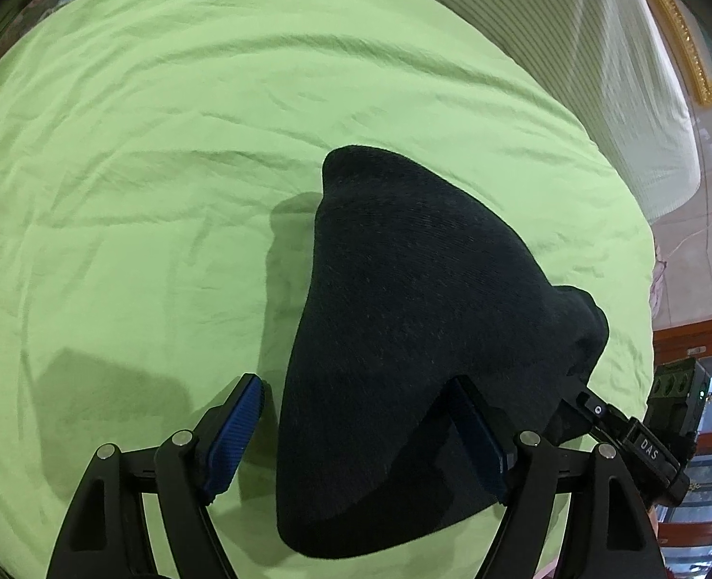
> I'd like the distance from the camera to the bed sheet seen at (147,179). Use cm. Reply in plain English.
The bed sheet seen at (147,179) has a depth from the camera of 10.4 cm.
> Estimate the distance that separates the pants seen at (410,323) and point (531,392). Use cm. Reply in plain English.
Point (531,392) lies at a distance from the pants seen at (410,323) of about 8.3 cm.
> So how far is point (240,168) from the bed sheet seen at (147,179)? Use cm. Reply in plain English.
Point (240,168) and the bed sheet seen at (147,179) are 4.6 cm apart.
> What is the depth value of the pants seen at (410,323)? Use cm. Reply in plain English.
The pants seen at (410,323) has a depth from the camera of 10.1 cm.
